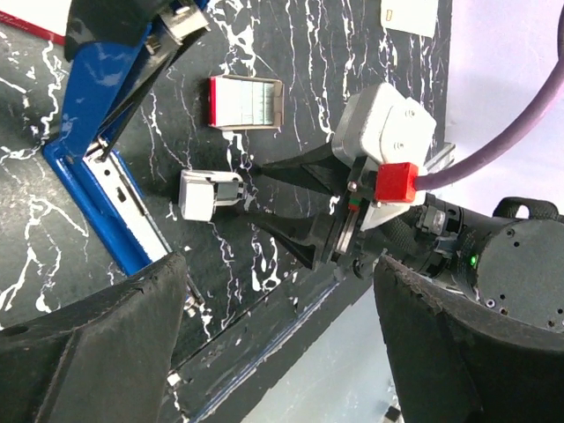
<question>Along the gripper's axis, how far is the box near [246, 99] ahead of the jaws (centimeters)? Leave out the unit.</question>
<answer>19</answer>
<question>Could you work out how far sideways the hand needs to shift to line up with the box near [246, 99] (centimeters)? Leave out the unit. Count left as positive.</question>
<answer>3</answer>
